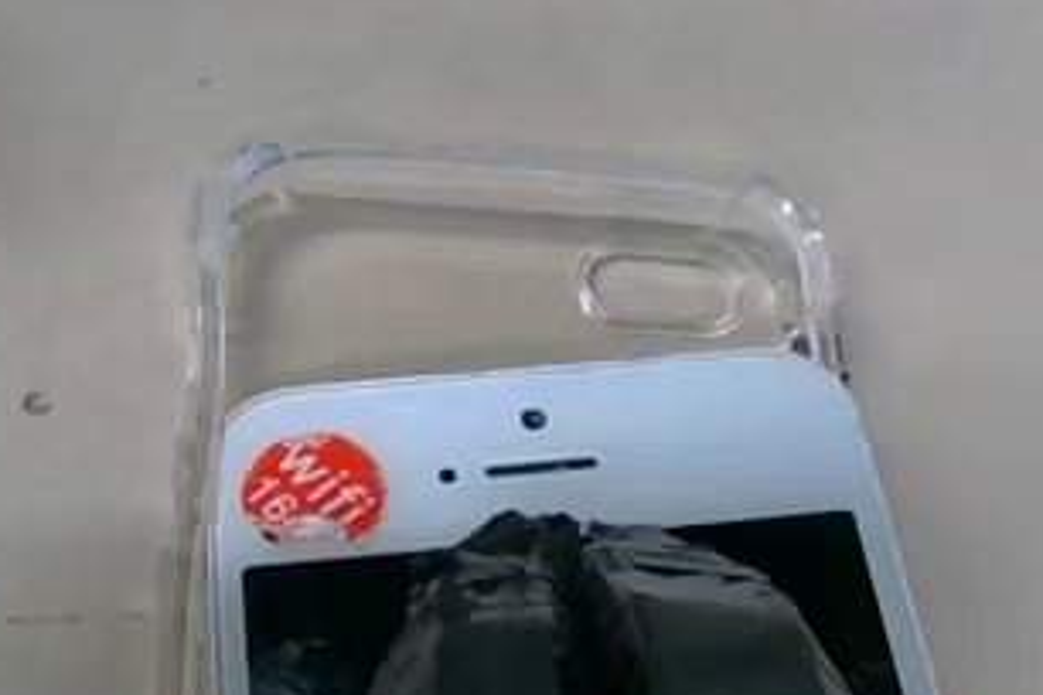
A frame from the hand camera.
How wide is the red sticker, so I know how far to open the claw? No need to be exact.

1 cm

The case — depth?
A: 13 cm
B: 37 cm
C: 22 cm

A: 13 cm

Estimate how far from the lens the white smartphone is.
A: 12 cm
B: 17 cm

A: 12 cm

